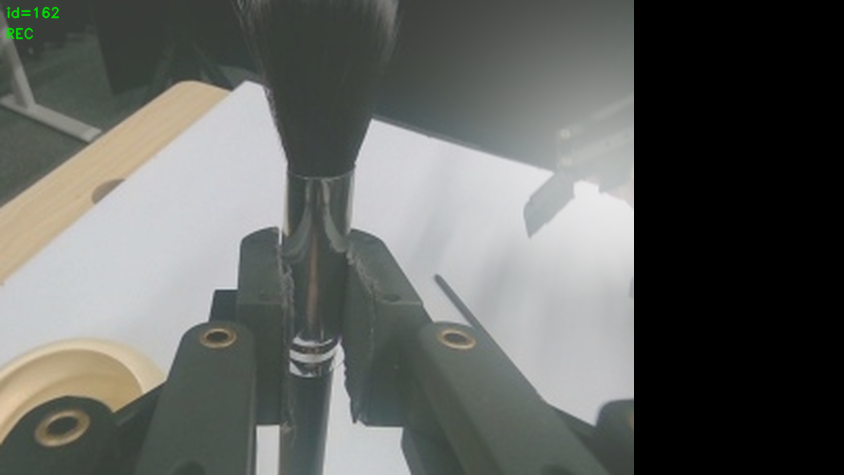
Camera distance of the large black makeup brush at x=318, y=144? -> 8.0 centimeters
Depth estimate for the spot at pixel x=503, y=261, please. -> 42.6 centimeters
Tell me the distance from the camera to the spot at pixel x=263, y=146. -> 50.4 centimeters
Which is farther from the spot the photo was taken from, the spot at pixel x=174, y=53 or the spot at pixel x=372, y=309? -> the spot at pixel x=174, y=53
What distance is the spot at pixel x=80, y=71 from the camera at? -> 187.5 centimeters
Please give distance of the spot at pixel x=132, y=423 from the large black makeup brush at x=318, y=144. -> 5.3 centimeters
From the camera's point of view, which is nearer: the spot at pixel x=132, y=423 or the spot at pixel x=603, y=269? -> the spot at pixel x=132, y=423
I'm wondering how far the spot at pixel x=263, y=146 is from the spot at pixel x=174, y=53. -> 119.6 centimeters
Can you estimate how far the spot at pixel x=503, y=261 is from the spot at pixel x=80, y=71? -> 202.6 centimeters
